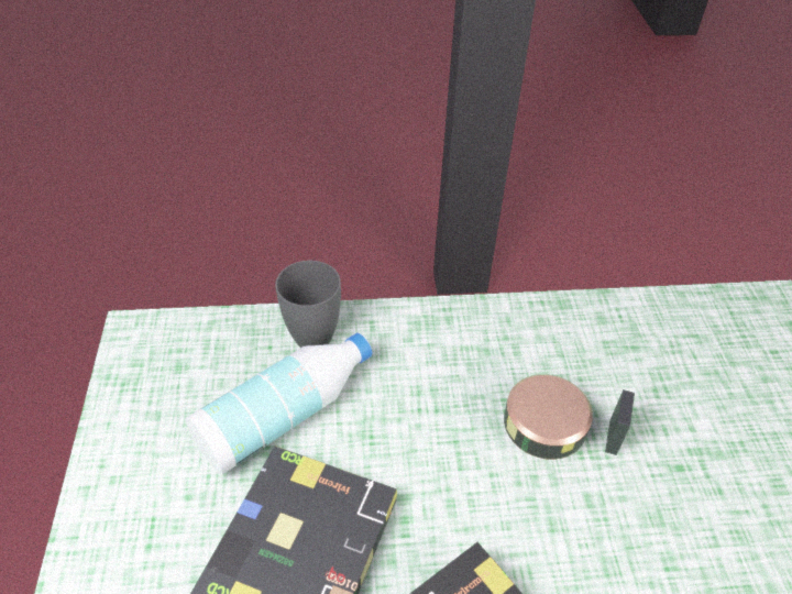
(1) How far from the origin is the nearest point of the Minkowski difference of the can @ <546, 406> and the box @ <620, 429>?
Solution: around 2.1 cm
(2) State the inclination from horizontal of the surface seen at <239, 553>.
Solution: around 0 deg
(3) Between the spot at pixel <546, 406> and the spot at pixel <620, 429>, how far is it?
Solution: around 7.4 cm
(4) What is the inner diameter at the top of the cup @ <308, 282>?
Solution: around 6.4 cm
